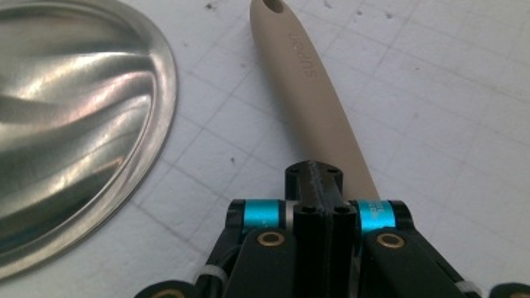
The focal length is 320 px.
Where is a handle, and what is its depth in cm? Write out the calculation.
Position in the image: (292, 61)
Endpoints: (287, 112), (334, 90)
Apparent size = sqrt((334 - 287)^2 + (112 - 90)^2) = 52 px
Real size: about 1.7 cm
Depth = focal length * real size / apparent size = 320 * 1.7 / 52 = 10.5 cm
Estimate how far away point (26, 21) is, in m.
0.155
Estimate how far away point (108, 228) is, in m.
0.113
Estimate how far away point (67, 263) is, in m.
0.108
